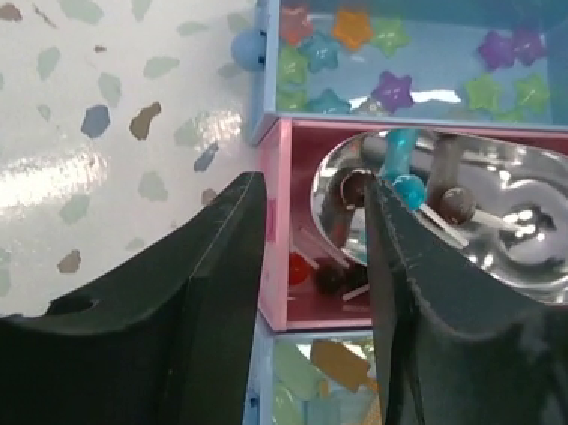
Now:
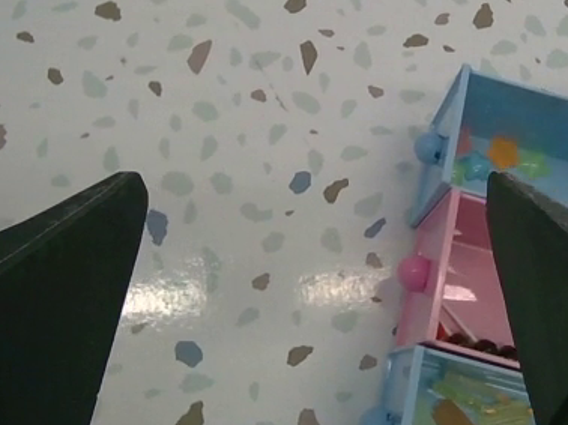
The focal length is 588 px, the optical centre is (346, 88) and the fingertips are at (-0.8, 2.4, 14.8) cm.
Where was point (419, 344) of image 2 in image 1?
[269, 332]
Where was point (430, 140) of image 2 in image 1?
[250, 39]
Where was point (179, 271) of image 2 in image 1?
out of view
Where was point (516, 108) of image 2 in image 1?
out of view
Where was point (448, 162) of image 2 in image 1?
[269, 78]
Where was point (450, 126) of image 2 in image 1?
[268, 22]
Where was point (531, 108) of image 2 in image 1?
out of view
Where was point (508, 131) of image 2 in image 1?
out of view
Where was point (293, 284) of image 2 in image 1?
[114, 254]
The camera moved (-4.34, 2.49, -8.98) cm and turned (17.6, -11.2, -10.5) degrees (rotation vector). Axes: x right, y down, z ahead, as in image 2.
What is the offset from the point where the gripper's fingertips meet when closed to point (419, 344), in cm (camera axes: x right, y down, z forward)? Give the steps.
Same point in image 1: (269, 332)
Lens distortion: small
Without the rotation = (269, 332) rotated by (-17.6, 11.2, 10.5) degrees = (311, 564)
Shift in y = 564 - 344 = 220 px
Pixels from centre = 564 - 88 = 476 px
Depth = (focal length * move down - pixels from centre * move ahead) / shift = (588 * 2.49 - 476 * (-8.98)) / 220 = (1464.12 - (-4274.48)) / 220 = 5738.6 / 220 = 26.1 cm
Right of the camera = (x - centre x) * depth / focal length = (419 - 346) * 26.1 / 588 = 3.2 cm
Down from the camera = (y - centre y) * depth / focal length = (344 - 88) * 26.1 / 588 = 11.4 cm
From the fingertips = (right, down, depth) - fingertips = (3.2, 11.4, 26.1) - (-0.8, 2.4, 14.8) = (4.0, 9.0, 11.3) cm
Between the fingers? no
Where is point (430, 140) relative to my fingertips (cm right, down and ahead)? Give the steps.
Same point in image 1: (250, 39)
Lens distortion: small
Without the rotation = (250, 39) rotated by (-17.6, 11.2, 10.5) degrees = (359, 215)
Shift in y = 215 - 140 = 75 px
Pixels from centre = 215 - 88 = 127 px
Depth = (focal length * move down - pixels from centre * move ahead) / shift = (588 * 2.49 - 127 * (-8.98)) / 75 = (1464.12 - (-1140.46)) / 75 = 2604.58 / 75 = 34.7 cm
Right of the camera = (x - centre x) * depth / focal length = (430 - 346) * 34.7 / 588 = 5.0 cm
Down from the camera = (y - centre y) * depth / focal length = (140 - 88) * 34.7 / 588 = 3.1 cm
From the fingertips = (right, down, depth) - fingertips = (5.0, 3.1, 34.7) - (-0.8, 2.4, 14.8) = (5.8, 0.7, 19.9) cm
Between the fingers? no
